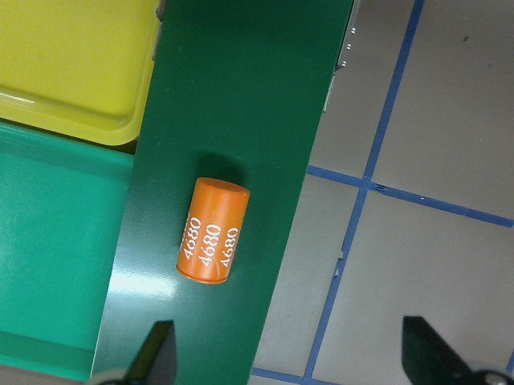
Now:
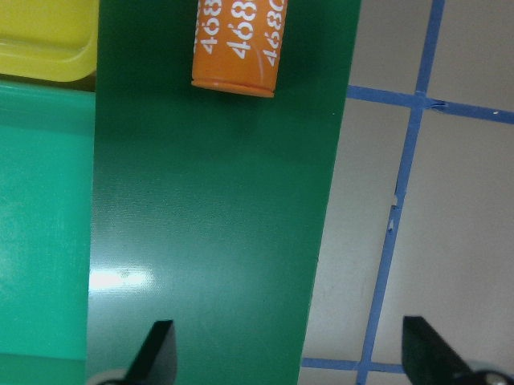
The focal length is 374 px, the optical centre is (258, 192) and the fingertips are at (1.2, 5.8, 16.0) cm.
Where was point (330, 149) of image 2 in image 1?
[287, 225]
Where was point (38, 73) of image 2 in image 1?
[88, 136]
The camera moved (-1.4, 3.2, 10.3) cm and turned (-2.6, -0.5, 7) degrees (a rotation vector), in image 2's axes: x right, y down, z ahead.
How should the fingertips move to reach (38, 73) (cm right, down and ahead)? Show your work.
Same point in image 1: (88, 136)
Lens distortion: small
With the camera's turn undone = (88, 136) rotated by (2.6, 0.5, -7) degrees = (84, 140)
Disparity in y = 140 - 73 = 67 px
Pixels from centre = 140 - 192 = -52 px
Depth = (focal length · move down - pixels from centre · move ahead) / disparity = (374 · 3.2 - (-52) · 10.3) / 67 = (1196.8 - (-535.6)) / 67 = 1732.4 / 67 = 25.9 cm
Right of the camera = (x - centre x) · depth / focal length = (38 - 258) · 25.9 / 374 = -15.2 cm
Down from the camera = (y - centre y) · depth / focal length = (73 - 192) · 25.9 / 374 = -8.2 cm
From the fingertips = (right, down, depth) - fingertips = (-15.2, -8.2, 25.9) - (1.2, 5.8, 16.0) = (-16.4, -14.0, 9.9) cm
If I closed now, would that point be between the fingertips? no
